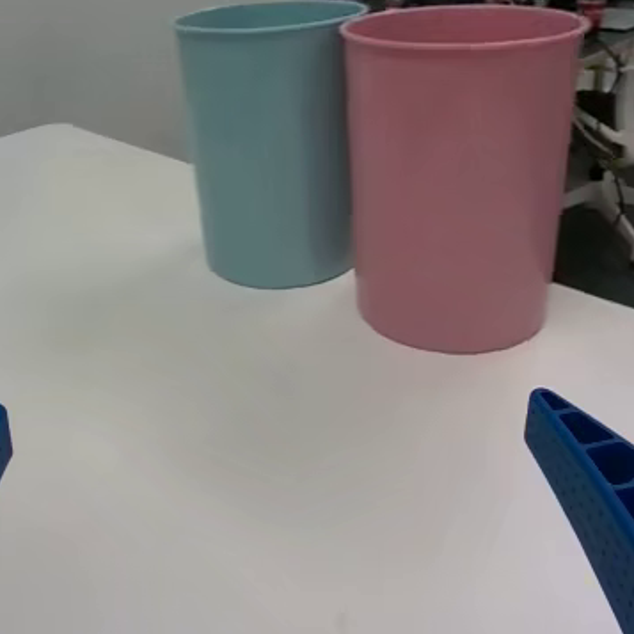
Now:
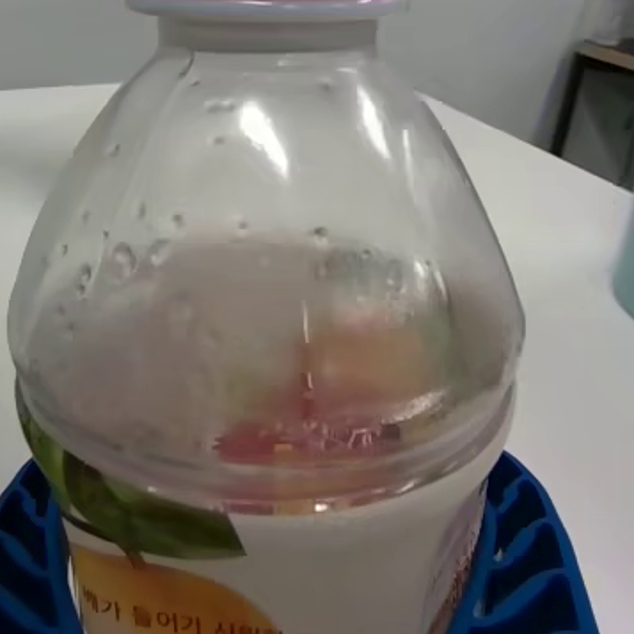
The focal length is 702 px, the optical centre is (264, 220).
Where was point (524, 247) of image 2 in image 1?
[151, 242]
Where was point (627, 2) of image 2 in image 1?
hidden
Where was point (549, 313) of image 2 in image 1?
[155, 283]
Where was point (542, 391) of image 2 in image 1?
[134, 334]
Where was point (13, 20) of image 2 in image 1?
out of view
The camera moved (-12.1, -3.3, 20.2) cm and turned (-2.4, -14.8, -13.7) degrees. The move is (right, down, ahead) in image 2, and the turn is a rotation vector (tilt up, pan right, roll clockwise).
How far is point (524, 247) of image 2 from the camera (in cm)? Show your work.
In image 1: (151, 242)
Lens distortion: small
Corrected for the turn = (151, 242) rotated by (2.4, 14.8, 13.7) degrees = (333, 207)
Disparity in x = 333 − 524 = -191 px
Pixels from centre = 333 − 264 = 69 px
Depth = (focal length × move right − pixels from centre × move ahead) ÷ disparity = (702 × (-12.1) − 69 × 20.2) ÷ (-191) = (-8494.2 − 1393.8) ÷ (-191) = -9888 ÷ (-191) = 51.8 cm
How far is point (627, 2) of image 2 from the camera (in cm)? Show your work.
In image 1: hidden, so can't triangulate
Depth ≈ 185.5 cm
